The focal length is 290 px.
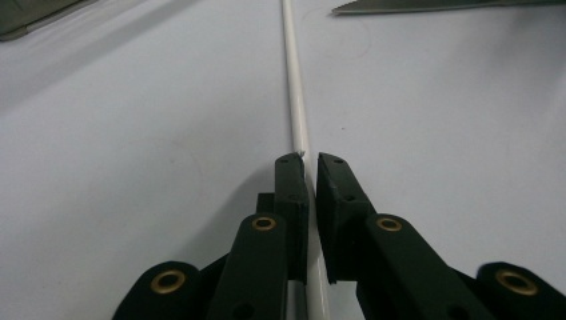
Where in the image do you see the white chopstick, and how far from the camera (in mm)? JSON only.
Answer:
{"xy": [294, 100], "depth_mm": 134}

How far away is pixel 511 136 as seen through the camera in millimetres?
141

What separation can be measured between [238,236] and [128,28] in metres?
0.128

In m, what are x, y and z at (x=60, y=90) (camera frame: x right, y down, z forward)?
(-0.094, -0.030, 0.121)

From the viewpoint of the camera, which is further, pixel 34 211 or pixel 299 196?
pixel 34 211

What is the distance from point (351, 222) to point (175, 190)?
0.222ft

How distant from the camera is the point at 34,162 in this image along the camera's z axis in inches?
4.22

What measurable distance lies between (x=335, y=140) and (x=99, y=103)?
0.333 ft

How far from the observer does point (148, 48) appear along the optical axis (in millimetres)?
136

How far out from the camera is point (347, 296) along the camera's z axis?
0.085m

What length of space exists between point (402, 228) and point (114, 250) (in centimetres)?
9.2

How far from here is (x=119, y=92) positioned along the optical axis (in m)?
0.124

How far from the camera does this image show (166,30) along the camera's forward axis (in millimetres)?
142

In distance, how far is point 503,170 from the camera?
13.2 cm

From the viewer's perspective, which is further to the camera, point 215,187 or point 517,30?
point 517,30

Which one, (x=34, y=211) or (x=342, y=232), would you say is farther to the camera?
(x=34, y=211)

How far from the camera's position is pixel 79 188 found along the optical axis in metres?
0.105

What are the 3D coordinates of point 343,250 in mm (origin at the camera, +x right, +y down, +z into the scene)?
(16, 24, 77)
